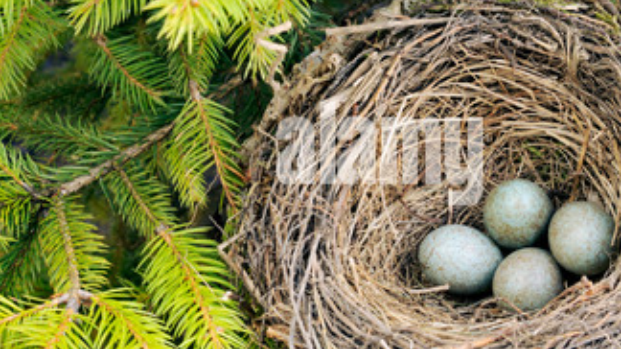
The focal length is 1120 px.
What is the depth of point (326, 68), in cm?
38.0
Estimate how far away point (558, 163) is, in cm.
43.2
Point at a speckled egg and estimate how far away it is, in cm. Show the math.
Location: (459, 259)
Edge pixels: (418, 248), (493, 269)
Apparent size = sqrt((493 - 418)**2 + (269 - 248)**2) = 78 px
Physical size ~ 2.9 cm
Distance = focal length * physical size / apparent size = 1120 * 2.9 / 78 = 41.6 cm
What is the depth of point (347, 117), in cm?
39.7
